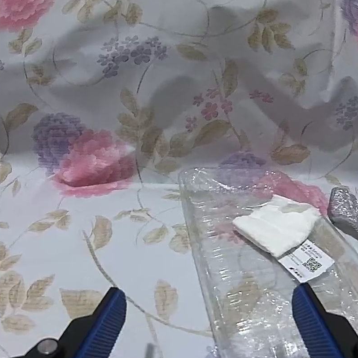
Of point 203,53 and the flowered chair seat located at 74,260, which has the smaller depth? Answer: the flowered chair seat located at 74,260
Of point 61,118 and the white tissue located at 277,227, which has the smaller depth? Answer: the white tissue located at 277,227
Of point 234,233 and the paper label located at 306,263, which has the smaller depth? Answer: the paper label located at 306,263
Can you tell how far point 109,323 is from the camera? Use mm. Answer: about 89 millimeters
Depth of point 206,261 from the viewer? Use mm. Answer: about 216 millimeters
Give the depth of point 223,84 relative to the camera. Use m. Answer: about 0.309 meters
